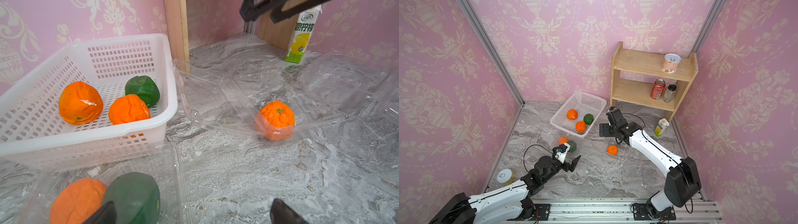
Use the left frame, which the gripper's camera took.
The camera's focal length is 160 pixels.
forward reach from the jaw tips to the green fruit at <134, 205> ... 4.6 cm
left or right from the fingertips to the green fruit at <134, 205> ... Left
